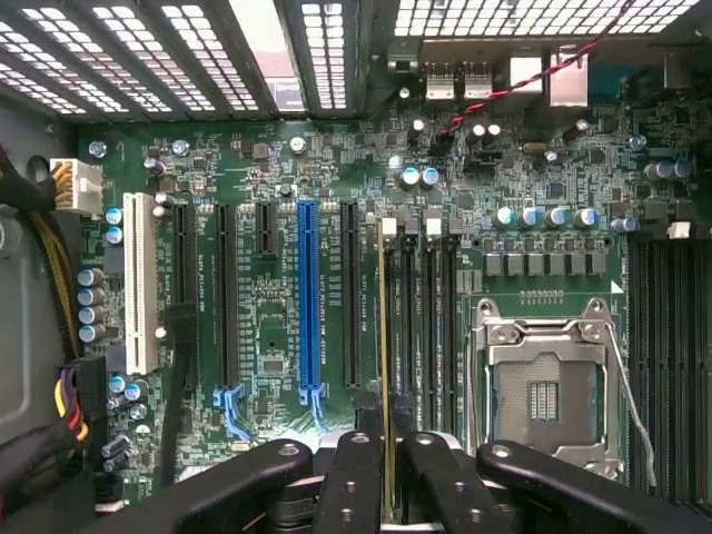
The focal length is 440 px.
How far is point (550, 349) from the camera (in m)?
0.216
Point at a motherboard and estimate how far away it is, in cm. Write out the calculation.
Location: (275, 227)
Edges: (97, 312), (629, 286)
Apparent size = sqrt((629 - 97)^2 + (312 - 286)^2) = 533 px
Real size ≈ 26.9 cm
Distance = focal length * real size / apparent size = 440 * 26.9 / 533 = 22.2 cm
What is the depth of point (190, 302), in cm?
20.1
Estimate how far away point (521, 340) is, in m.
0.216
